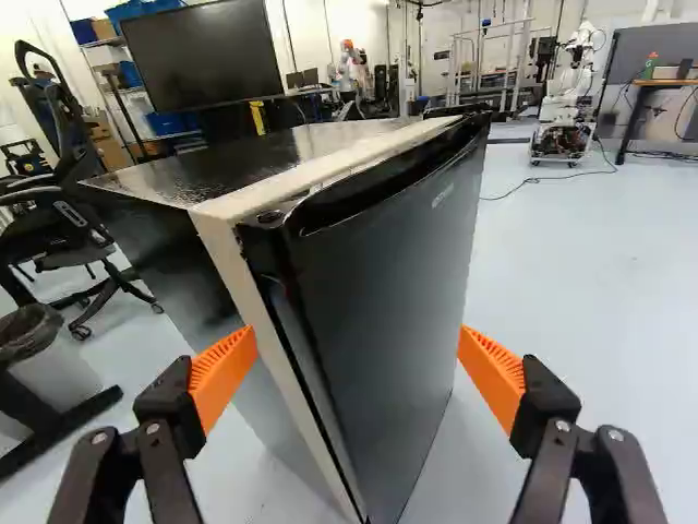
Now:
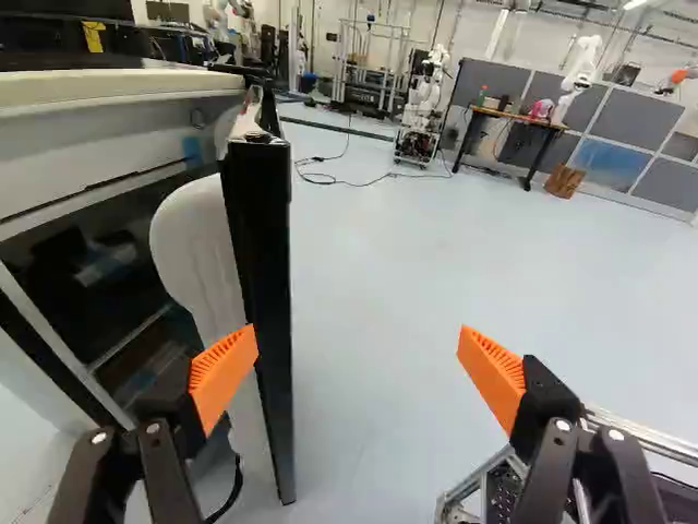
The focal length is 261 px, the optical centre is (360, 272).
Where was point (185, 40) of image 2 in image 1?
[316, 99]
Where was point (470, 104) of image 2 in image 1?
[634, 79]
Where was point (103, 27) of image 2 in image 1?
[262, 104]
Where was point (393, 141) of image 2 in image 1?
[527, 142]
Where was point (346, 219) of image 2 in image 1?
[489, 239]
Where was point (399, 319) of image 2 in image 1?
[594, 365]
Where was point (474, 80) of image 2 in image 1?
[637, 50]
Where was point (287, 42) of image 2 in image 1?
[397, 74]
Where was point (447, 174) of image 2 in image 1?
[610, 167]
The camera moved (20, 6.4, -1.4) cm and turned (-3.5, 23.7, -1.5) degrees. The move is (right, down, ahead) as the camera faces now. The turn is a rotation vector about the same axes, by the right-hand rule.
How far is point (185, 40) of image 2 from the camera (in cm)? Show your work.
Match in image 1: (316, 99)
Lens distortion: small
Corrected for the turn = (316, 99) rotated by (3.5, -23.7, 1.5) degrees = (189, 37)
Parallax in x = 189 − 185 = 4 px, too small to triangulate
Depth ≈ 478.2 cm
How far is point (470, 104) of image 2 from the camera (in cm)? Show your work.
Match in image 1: (634, 79)
Lens distortion: too large to triangulate
Depth ≈ 321.9 cm
